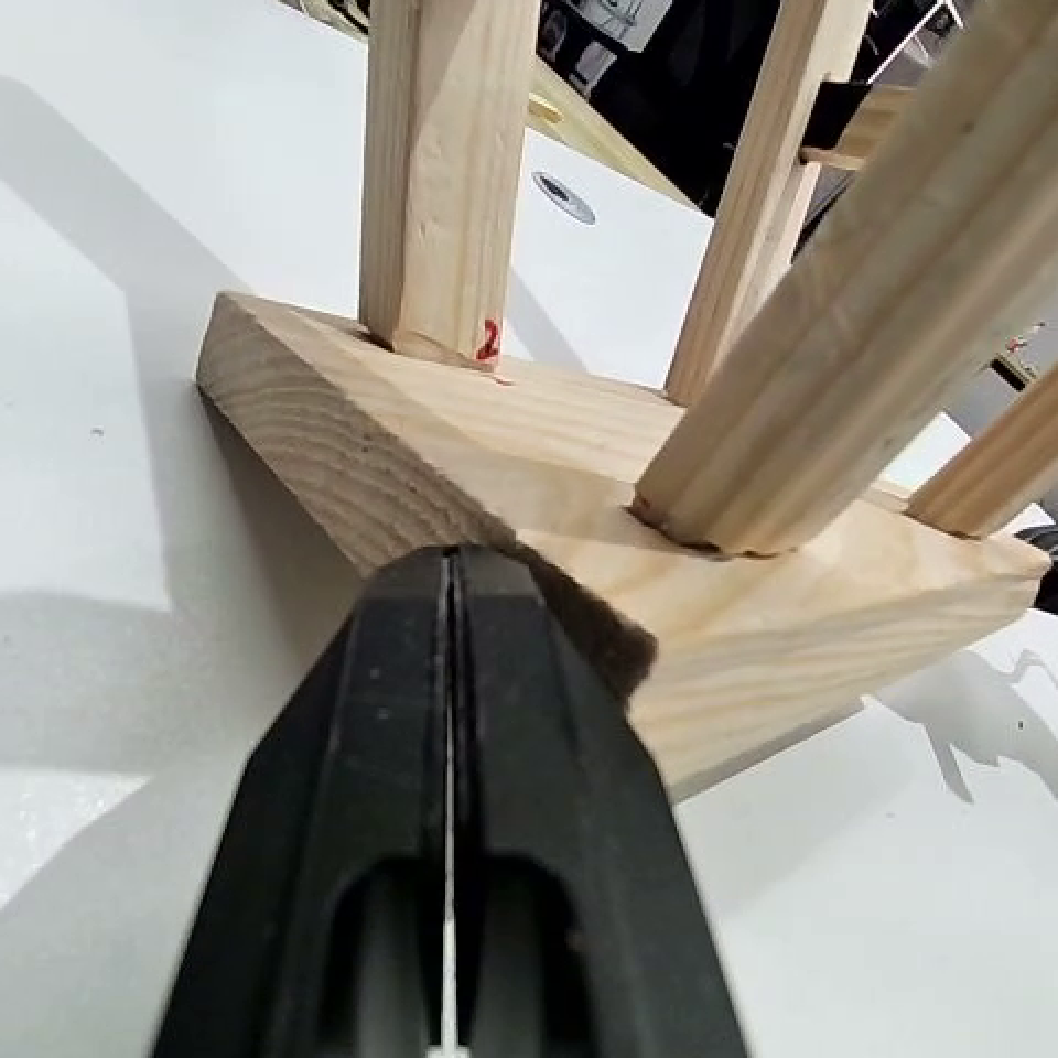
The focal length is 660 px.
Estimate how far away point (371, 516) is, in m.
0.12
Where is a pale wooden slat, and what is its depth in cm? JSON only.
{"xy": [1028, 142], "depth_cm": 8.3}
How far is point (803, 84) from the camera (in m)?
0.20
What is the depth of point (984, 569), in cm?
18.0
